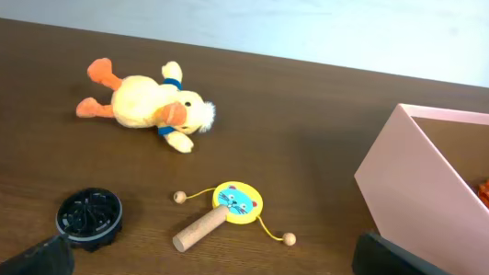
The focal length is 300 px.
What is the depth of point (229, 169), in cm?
33.6
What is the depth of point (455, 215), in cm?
21.2
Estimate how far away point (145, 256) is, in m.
0.245
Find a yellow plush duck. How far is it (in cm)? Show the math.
Location: (150, 105)
Opposite edges: (89, 76), (213, 119)
Size in pixels = √((213 − 89)² + (119 − 76)²) = 131 px
Actual size ≈ 15.3 cm
Depth = focal length × actual size ÷ size in pixels = 300 × 15.3 ÷ 131 = 35.0 cm
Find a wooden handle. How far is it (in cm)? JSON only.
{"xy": [194, 232], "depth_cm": 25.1}
